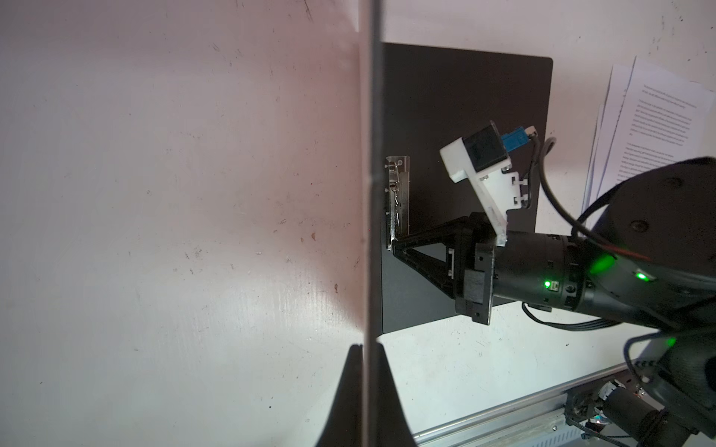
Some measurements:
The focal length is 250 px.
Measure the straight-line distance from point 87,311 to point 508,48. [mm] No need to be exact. The actual distance between point 87,311 and point 508,48 is close to 487 millimetres.
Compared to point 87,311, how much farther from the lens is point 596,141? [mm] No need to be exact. The depth gap between point 87,311 and the farther point 596,141 is 139 millimetres.
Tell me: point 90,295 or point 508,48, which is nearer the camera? Of point 90,295 and point 508,48, nearest the camera position is point 90,295.
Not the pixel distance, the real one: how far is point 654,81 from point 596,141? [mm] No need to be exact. Going straight from point 654,81 to point 596,141 covers 129 millimetres.
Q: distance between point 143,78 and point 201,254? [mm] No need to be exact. Going straight from point 143,78 to point 201,254 covers 142 millimetres.
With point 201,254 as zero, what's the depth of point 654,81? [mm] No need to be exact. In this image, point 654,81 is behind point 201,254 by roughly 132 millimetres.
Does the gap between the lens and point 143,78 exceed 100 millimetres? Yes.
